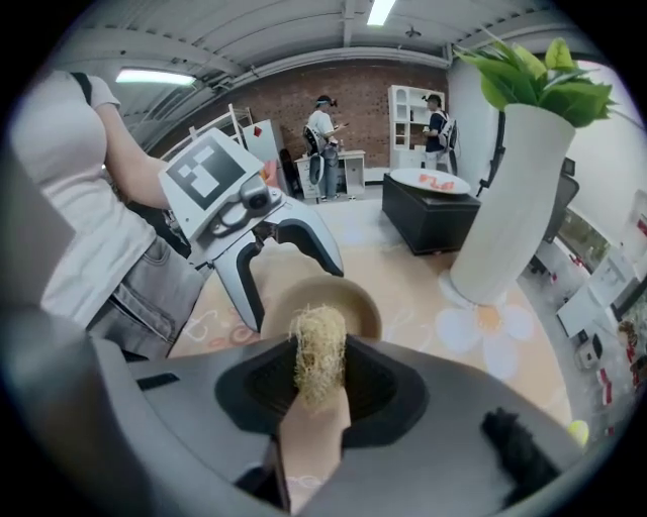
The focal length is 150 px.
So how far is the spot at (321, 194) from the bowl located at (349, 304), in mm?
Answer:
2764 millimetres
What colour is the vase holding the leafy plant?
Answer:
White
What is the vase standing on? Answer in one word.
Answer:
Table
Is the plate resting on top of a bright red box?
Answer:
No, the box is black.
